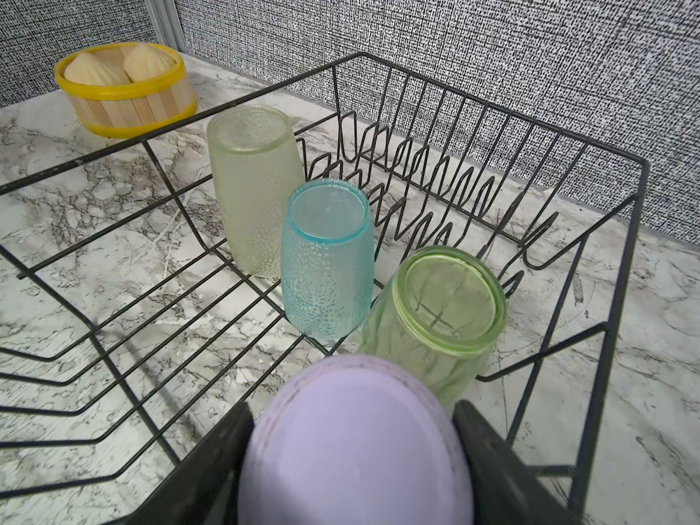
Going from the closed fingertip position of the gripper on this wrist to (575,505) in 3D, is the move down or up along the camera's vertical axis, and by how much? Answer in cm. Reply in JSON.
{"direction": "down", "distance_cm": 3.5}

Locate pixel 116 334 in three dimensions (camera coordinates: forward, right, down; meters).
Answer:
(0.255, -0.200, 0.057)

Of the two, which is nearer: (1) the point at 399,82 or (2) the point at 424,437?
(2) the point at 424,437

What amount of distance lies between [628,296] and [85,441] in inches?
19.75

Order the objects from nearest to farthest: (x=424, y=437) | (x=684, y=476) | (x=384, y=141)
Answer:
(x=424, y=437), (x=684, y=476), (x=384, y=141)

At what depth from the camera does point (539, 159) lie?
0.44m

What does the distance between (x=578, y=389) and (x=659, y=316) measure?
143 mm

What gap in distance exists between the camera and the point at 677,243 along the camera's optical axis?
372 mm

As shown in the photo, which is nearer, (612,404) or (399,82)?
(612,404)

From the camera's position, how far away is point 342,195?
0.625 feet

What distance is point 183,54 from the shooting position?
0.62m

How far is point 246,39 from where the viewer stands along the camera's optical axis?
1.892ft

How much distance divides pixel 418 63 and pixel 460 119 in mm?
105

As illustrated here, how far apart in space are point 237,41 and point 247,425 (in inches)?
28.16

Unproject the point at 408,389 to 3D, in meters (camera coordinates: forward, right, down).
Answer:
(0.082, 0.016, 0.032)

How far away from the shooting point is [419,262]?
175 mm

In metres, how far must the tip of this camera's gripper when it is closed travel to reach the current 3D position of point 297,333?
0.18

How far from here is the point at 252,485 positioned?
0.235ft

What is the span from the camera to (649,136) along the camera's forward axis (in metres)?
0.36

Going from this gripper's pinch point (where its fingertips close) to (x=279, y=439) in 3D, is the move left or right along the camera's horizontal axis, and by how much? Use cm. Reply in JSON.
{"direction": "left", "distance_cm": 1.7}

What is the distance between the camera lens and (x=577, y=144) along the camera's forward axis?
40.4 centimetres

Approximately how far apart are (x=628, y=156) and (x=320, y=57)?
481 mm

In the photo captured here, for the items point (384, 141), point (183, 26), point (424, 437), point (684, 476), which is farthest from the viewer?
point (183, 26)

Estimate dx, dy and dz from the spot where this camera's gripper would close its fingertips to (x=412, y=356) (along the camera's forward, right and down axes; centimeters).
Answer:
(6.2, 3.4, -0.1)

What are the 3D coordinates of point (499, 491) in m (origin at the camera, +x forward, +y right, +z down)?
(0.067, 0.034, 0.048)

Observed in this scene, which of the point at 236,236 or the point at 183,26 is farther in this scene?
the point at 183,26

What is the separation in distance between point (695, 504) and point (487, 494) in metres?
0.27
